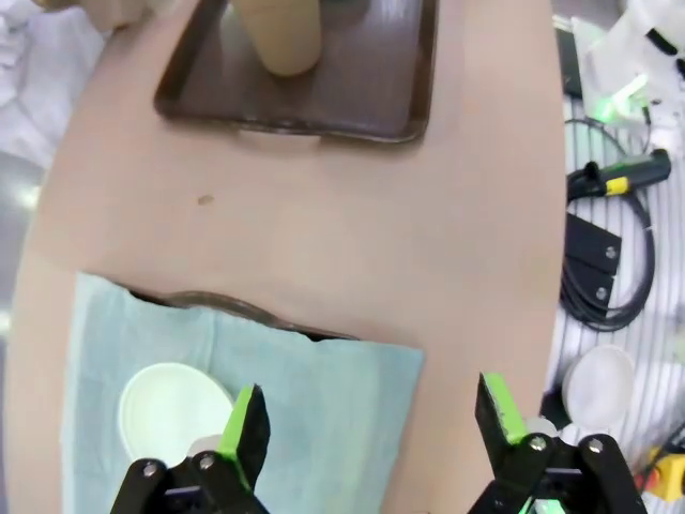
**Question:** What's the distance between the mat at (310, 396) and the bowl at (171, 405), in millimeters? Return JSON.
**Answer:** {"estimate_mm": 119}

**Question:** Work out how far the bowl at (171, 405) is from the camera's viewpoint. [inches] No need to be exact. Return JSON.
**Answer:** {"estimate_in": 11}

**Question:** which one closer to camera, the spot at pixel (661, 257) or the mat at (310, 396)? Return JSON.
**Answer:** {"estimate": "mat at (310, 396)"}

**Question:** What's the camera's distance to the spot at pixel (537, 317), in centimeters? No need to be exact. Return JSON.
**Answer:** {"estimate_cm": 34}

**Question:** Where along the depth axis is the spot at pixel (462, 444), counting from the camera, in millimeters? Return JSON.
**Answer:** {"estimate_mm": 321}

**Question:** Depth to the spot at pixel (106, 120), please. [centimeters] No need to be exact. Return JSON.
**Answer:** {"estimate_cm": 39}

